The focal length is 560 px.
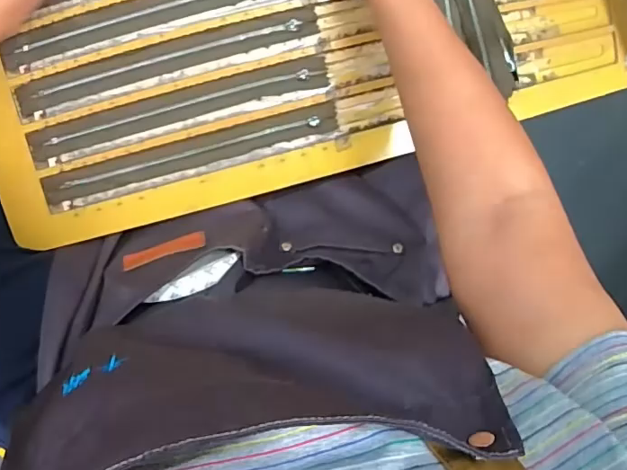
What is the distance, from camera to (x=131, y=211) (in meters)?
0.446

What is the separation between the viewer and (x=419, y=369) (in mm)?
262

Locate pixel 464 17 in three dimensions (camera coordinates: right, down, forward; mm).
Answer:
(153, -190, 478)

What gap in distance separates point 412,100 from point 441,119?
0.109 feet

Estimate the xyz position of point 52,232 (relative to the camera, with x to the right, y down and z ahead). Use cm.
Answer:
(-21.9, 0.0, 43.1)

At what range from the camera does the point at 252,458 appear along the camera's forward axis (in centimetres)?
23.7

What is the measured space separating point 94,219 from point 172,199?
69 millimetres

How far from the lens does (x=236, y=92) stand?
0.447m

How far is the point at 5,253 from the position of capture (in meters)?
0.420

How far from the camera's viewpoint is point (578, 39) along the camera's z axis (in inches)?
21.01

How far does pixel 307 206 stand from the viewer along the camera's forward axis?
1.642 ft

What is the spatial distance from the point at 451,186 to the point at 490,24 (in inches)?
8.00

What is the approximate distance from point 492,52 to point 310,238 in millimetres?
246

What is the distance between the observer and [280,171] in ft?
1.550

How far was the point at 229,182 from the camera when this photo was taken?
464 mm

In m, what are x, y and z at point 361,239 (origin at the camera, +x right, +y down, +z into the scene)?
(0.042, 0.004, 0.481)
